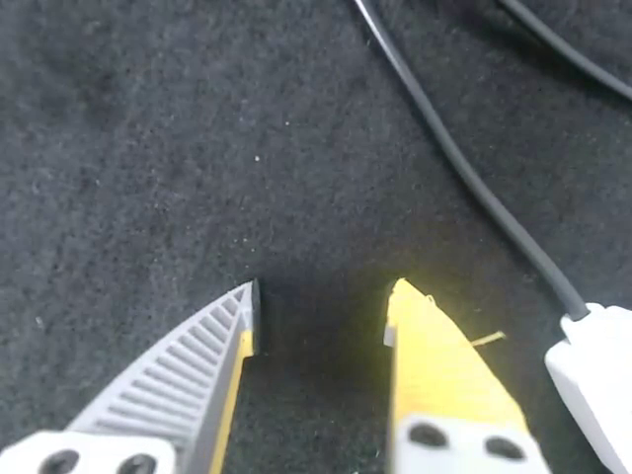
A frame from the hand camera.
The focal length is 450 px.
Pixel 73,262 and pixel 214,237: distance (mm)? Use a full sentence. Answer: The estimated distance from pixel 214,237 to pixel 73,262 is 33 millimetres.
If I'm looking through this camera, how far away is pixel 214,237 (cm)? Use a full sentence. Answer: Pixel 214,237 has a depth from the camera of 10.9 centimetres.
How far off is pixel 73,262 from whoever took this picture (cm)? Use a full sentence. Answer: Looking through the camera, pixel 73,262 is about 10.7 centimetres away.
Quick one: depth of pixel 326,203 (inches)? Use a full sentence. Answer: The camera is separated from pixel 326,203 by 4.3 inches.
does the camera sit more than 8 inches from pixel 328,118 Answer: No.
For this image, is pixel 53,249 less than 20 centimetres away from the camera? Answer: Yes.
